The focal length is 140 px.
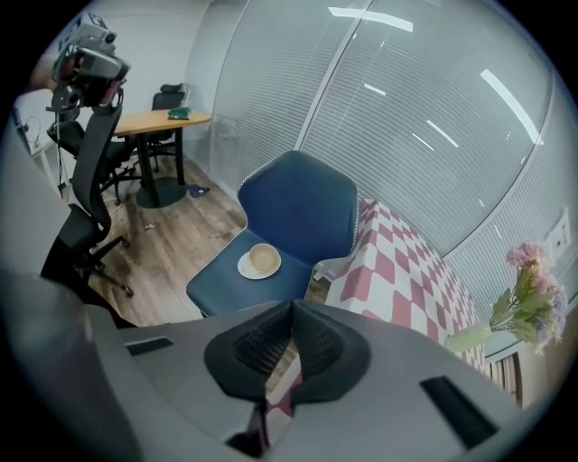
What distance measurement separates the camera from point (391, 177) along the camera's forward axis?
0.599 m

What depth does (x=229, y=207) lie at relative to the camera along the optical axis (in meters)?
1.346

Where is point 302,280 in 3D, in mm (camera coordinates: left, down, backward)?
(-42, 204, -583)

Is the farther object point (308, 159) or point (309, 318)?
point (308, 159)

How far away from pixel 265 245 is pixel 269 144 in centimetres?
77.5

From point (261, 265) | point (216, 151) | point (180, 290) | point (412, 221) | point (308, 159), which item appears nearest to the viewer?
point (308, 159)

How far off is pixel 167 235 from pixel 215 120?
119.2 centimetres

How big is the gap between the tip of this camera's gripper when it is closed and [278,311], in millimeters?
13

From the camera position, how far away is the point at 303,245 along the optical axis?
1.897 ft

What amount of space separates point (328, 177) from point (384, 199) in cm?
43.7

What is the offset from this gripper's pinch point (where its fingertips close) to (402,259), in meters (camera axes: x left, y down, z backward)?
(-0.342, 0.026, -0.246)

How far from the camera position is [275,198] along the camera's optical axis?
506mm

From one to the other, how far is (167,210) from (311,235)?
1.339 meters

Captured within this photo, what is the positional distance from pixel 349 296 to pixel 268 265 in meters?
0.388

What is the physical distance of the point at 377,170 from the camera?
624 mm

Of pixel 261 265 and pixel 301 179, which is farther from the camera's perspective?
pixel 261 265

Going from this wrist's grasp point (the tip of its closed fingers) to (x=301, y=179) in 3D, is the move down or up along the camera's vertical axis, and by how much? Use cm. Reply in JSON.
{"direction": "up", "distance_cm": 24.4}

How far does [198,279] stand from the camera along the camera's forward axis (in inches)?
16.72

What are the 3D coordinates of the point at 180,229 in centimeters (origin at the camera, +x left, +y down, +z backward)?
(93.6, -3.1, -96.6)

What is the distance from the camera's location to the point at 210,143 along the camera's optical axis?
4.055 feet

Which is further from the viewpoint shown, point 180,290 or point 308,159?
point 180,290

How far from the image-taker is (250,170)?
111.0 centimetres

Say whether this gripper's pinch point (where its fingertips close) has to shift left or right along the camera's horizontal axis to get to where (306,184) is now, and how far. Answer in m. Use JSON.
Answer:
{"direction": "right", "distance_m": 0.057}

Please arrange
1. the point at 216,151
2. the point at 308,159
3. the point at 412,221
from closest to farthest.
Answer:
the point at 308,159 < the point at 412,221 < the point at 216,151

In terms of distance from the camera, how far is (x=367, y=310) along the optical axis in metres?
0.194

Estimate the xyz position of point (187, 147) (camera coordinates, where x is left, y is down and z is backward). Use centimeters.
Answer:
(154.9, -126.9, -154.9)

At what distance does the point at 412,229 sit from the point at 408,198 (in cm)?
16.5
